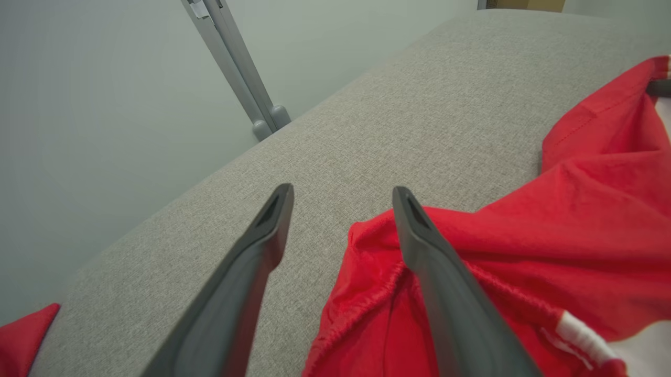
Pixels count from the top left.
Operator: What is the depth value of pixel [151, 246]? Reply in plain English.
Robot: Pixel [151, 246] sits about 0.231 meters away.
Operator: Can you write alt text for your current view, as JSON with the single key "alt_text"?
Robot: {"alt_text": "Two dark gripper fingers over crumpled red fabric on a speckled grey surface, with metal posts by a pale wall behind."}
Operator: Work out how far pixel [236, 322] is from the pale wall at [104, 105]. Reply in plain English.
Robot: Around 0.471 meters.
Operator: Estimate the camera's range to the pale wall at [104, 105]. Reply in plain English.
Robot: I'd estimate 0.370 meters.
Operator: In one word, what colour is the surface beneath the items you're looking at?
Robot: Grey
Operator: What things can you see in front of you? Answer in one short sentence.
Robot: I can see red cloth with some white parts, grey metal posts, a pale wall and my two gripper fingers.
